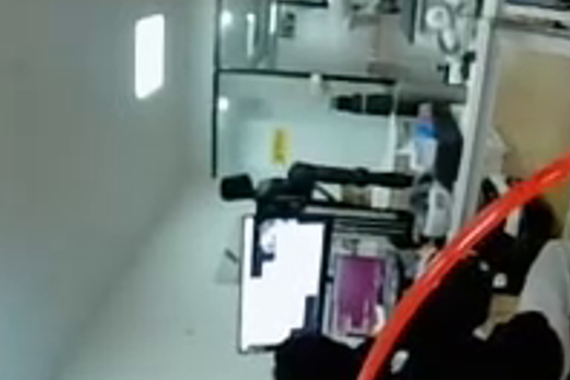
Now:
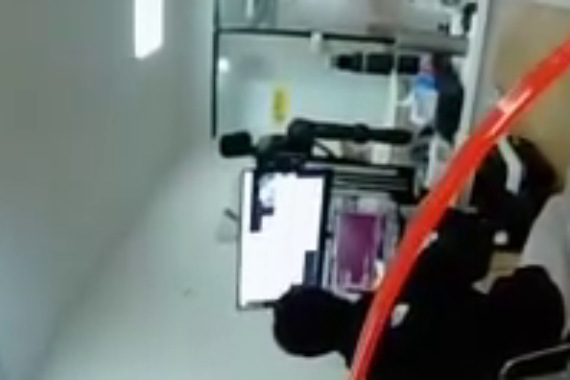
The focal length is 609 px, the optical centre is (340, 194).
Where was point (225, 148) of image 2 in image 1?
[226, 190]
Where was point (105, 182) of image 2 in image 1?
[105, 223]
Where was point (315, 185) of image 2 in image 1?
[315, 231]
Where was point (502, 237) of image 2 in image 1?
[500, 280]
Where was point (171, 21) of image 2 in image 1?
[171, 61]
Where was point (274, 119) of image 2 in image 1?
[274, 160]
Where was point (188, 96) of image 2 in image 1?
[188, 135]
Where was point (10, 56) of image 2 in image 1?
[12, 97]
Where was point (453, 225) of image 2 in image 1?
[452, 273]
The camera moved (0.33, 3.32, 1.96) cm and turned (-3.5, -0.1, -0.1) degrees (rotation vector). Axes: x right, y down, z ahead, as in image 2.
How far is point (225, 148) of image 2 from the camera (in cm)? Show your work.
Match in image 1: (226, 190)
Lens distortion: small
Without the rotation = (226, 190) rotated by (3.5, 0.1, 0.1) degrees = (227, 153)
Parallax in y = 153 - 148 = 5 px, too small to triangulate
Depth by eye ≈ 345.2 cm
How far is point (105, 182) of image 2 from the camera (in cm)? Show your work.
Match in image 1: (105, 223)
Lens distortion: too large to triangulate
Depth by eye ≈ 391.9 cm
